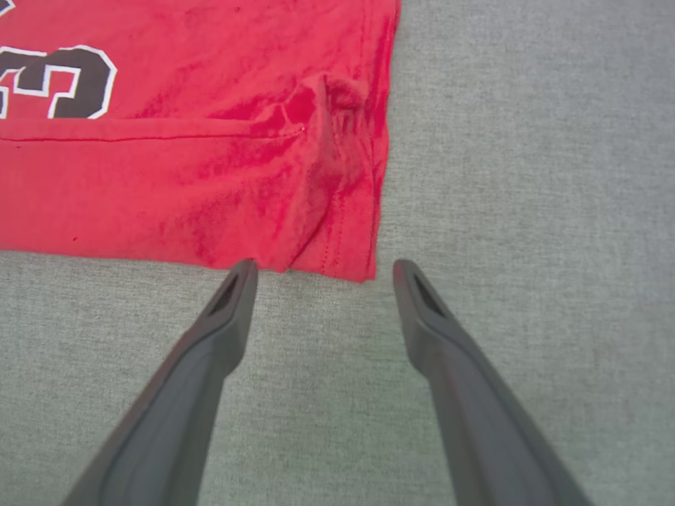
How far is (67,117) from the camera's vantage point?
161 millimetres

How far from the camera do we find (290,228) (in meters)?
0.142

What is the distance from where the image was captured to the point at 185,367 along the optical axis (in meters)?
0.068

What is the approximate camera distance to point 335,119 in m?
0.151

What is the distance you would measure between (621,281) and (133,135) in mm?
232

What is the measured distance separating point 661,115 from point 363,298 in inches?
6.94

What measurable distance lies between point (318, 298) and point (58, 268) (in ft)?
0.408

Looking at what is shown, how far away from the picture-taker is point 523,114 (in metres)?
0.168

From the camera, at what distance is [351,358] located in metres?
0.150

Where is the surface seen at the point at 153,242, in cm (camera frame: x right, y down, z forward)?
(-8.1, -0.5, 14.6)

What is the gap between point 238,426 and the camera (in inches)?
5.81

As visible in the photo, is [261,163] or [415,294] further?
[261,163]

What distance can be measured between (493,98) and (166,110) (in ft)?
0.521

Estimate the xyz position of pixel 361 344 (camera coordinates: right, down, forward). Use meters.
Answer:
(0.010, 0.040, 0.150)

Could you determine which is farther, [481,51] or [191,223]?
[481,51]

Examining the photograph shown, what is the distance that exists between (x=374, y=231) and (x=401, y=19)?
0.378 ft

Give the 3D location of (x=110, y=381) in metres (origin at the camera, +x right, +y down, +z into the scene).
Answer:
(-0.103, 0.059, 0.149)

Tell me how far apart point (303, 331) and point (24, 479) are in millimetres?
151

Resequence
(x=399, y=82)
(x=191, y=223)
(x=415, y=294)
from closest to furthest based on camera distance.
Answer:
(x=415, y=294), (x=191, y=223), (x=399, y=82)

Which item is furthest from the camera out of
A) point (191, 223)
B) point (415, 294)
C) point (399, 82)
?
point (399, 82)

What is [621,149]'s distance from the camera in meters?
0.167

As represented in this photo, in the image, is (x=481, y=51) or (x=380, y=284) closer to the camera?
(x=380, y=284)

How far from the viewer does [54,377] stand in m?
0.149
